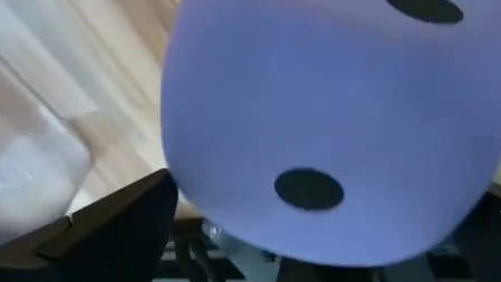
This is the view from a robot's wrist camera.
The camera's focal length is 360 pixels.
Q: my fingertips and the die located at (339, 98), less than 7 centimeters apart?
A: yes
